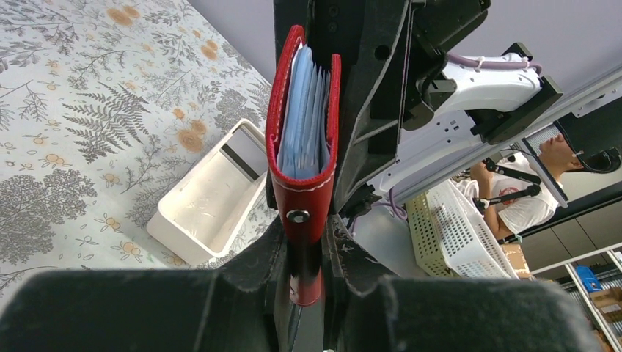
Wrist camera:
1. Quick one: depth of the spot at pixel 77,239? Roughly is fine.
Around 0.33 metres.
2. the depth at the spot at pixel 524,203? Roughly is fine.
Around 1.43 metres.
3. Depth to the spot at pixel 441,245, please. Roughly is fine.
Around 0.85 metres.
4. For the log: distance between the spot at pixel 524,203 and the spot at pixel 335,19? Roughly is fine.
Around 1.60 metres.
5. Estimate the true distance between the spot at pixel 77,239 and the spot at pixel 559,230. Roughly is fine.
Around 5.22 metres.
